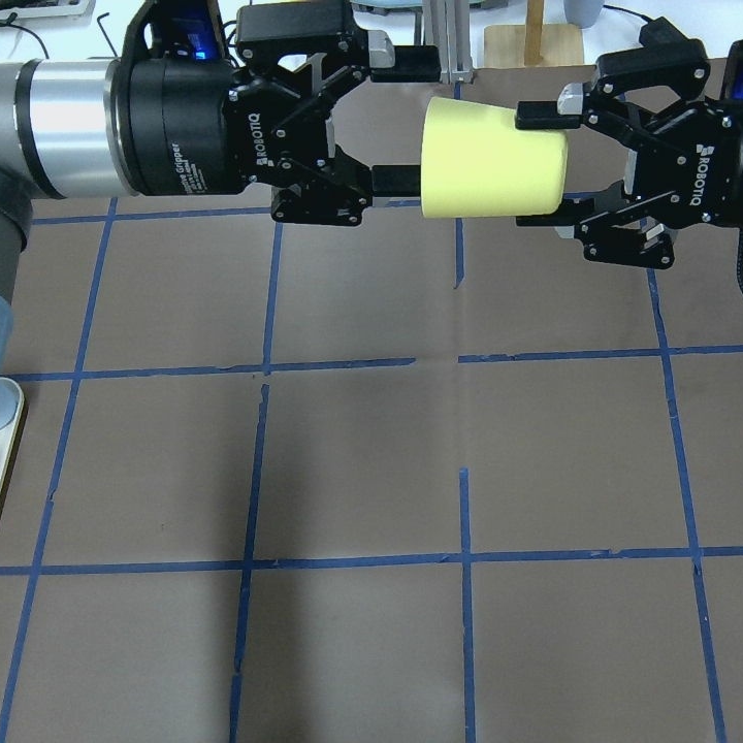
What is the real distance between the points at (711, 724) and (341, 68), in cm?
67.9
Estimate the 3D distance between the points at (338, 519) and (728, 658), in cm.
43.2
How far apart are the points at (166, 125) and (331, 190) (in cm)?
10.3
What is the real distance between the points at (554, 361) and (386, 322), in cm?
21.6
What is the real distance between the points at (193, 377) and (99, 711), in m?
0.379
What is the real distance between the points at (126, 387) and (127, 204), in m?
0.279
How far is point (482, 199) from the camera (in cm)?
43.5
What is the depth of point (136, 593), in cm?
79.0
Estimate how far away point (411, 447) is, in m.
0.840
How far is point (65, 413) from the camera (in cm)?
88.2
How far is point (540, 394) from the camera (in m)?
0.862
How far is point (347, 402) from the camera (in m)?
0.869
